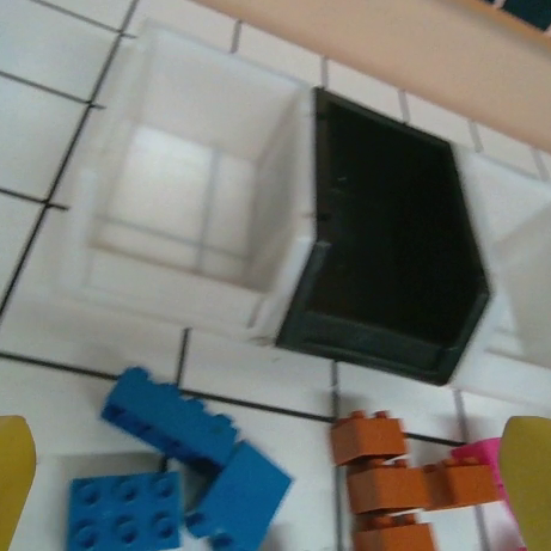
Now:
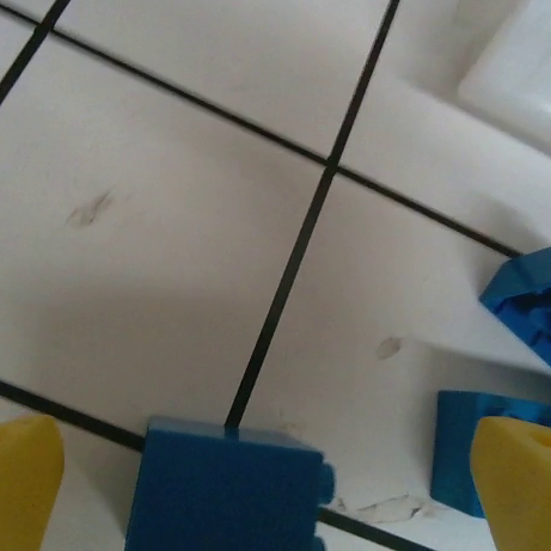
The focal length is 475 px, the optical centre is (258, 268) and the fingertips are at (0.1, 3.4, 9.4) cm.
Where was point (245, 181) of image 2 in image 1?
out of view
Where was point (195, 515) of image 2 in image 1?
out of view
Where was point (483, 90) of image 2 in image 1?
[63, 289]
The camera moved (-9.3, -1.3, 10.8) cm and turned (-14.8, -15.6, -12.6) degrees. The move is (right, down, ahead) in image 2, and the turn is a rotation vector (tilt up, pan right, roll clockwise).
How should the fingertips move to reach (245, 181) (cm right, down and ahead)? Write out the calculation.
In image 1: out of view, so can't triangulate
Estimated depth: about 14.8 cm
Right of the camera = (x - centre x) * depth / focal length = (245 - 258) * 14.8 / 475 = -0.4 cm
Down from the camera = (y - centre y) * depth / focal length = (181 - 268) * 14.8 / 475 = -2.7 cm
From the fingertips = (right, down, depth) - fingertips = (-0.4, -2.7, 14.8) - (0.1, 3.4, 9.4) = (-0.5, -6.1, 5.4) cm
Would closing now pinch that exact spot? no
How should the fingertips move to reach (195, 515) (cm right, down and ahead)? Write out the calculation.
In image 1: out of view, so can't triangulate
Estimated depth: about 9.8 cm
Right of the camera = (x - centre x) * depth / focal length = (195 - 258) * 9.8 / 475 = -1.3 cm
Down from the camera = (y - centre y) * depth / focal length = (515 - 268) * 9.8 / 475 = 5.1 cm
From the fingertips = (right, down, depth) - fingertips = (-1.3, 5.1, 9.8) - (0.1, 3.4, 9.4) = (-1.4, 1.7, 0.4) cm
Would closing now pinch that exact spot? maybe
